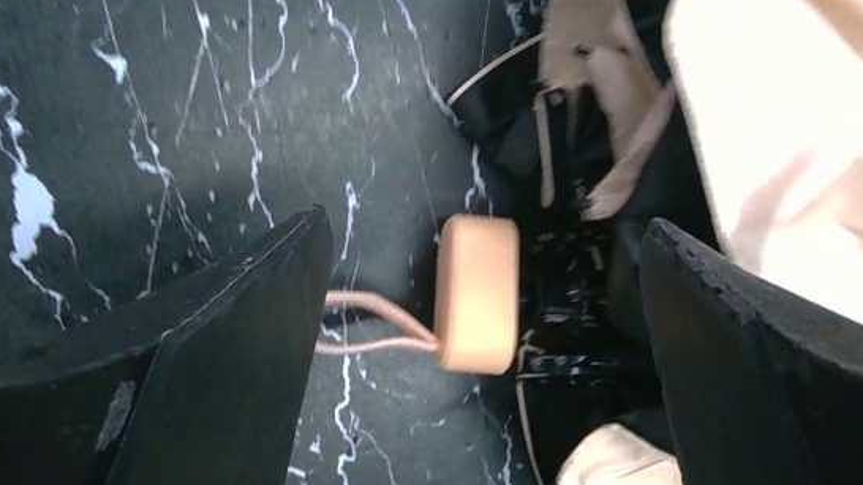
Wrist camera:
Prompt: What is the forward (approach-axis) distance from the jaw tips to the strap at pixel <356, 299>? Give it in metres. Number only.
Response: 0.031

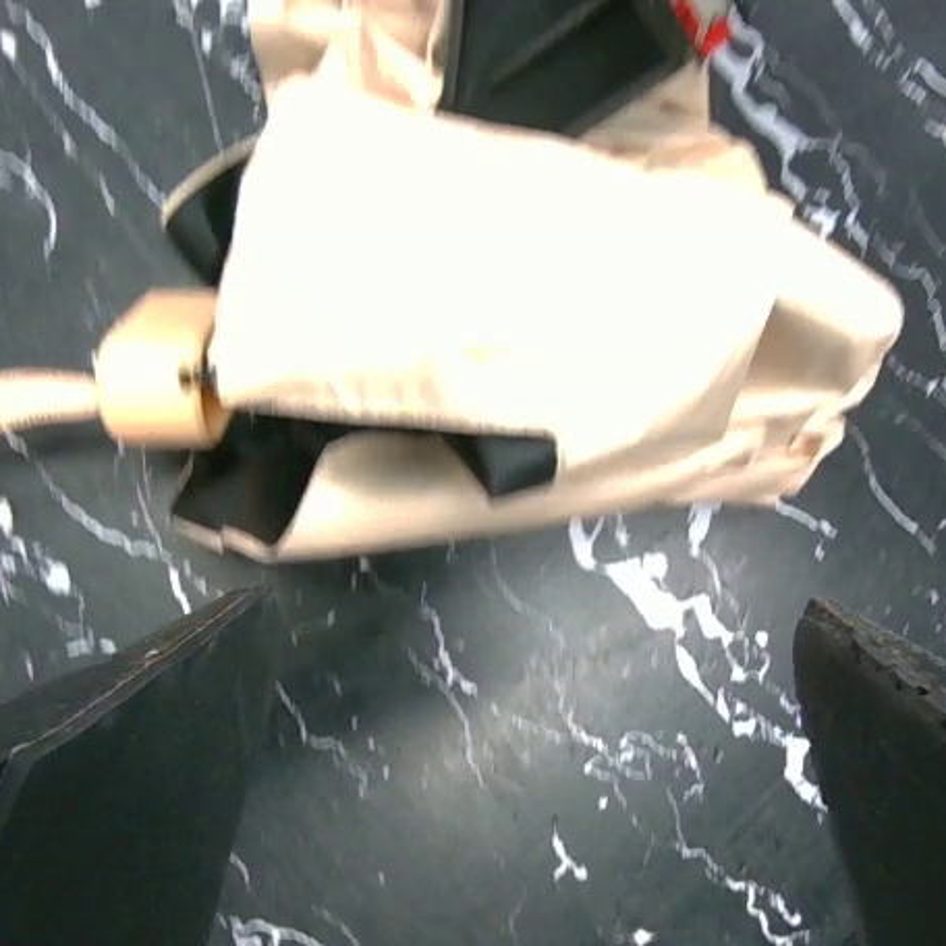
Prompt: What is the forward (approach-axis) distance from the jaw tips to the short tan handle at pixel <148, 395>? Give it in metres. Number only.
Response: 0.065

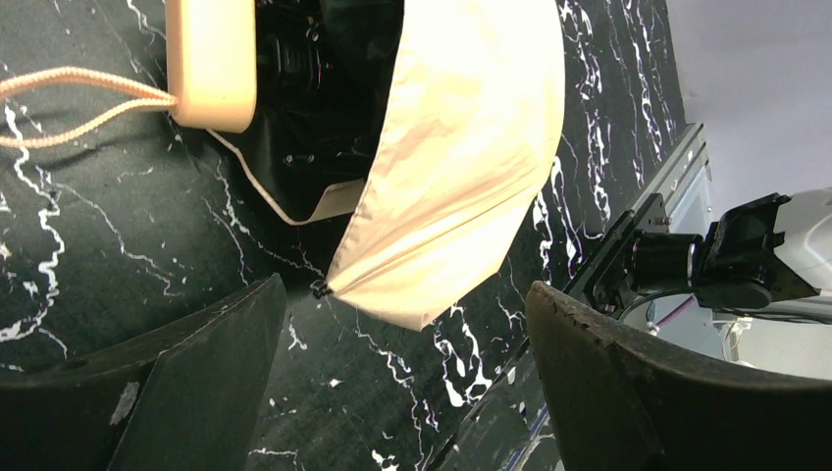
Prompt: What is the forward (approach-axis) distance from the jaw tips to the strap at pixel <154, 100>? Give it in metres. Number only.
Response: 0.040

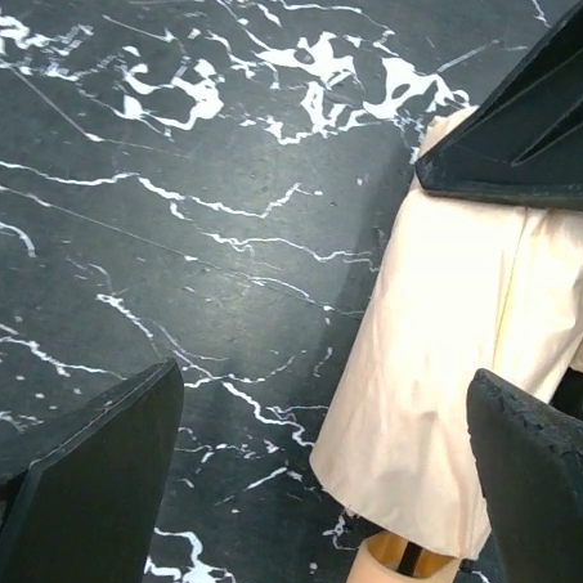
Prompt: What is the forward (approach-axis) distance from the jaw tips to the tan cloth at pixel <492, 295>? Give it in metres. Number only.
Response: 0.033

